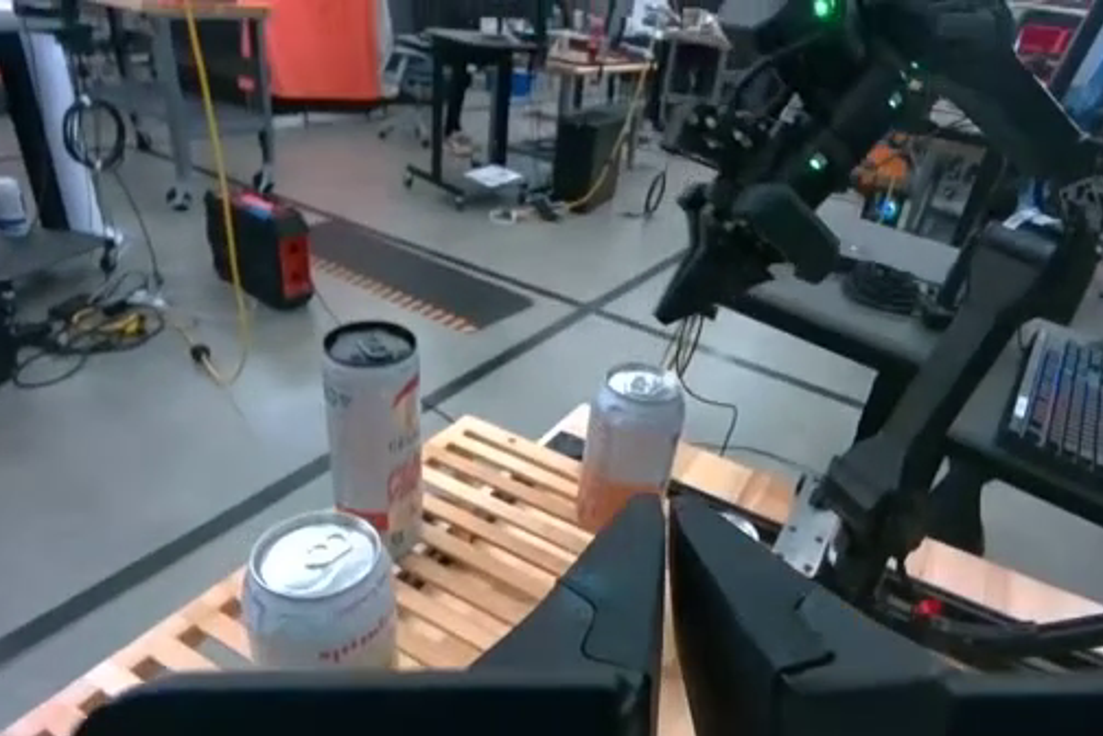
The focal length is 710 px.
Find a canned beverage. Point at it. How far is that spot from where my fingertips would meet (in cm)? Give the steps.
Where the fingertips would meet: pixel (667, 524), depth ≈ 11.0 cm
Canned beverage: pixel (316, 594), depth ≈ 29.3 cm
Forward = object depth − fingertip depth = 29.3 − 11.0 = 18.3 cm
Right of the fingertips ≈ -12.9 cm
Down from the fingertips ≈ 6.1 cm
Distance = √(forward² + right² + down²) = √(18.3² + (-12.9)² + 6.1²) = 23.2 cm
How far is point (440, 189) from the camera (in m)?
4.682
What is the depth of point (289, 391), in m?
2.468
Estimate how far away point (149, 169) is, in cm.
415.9
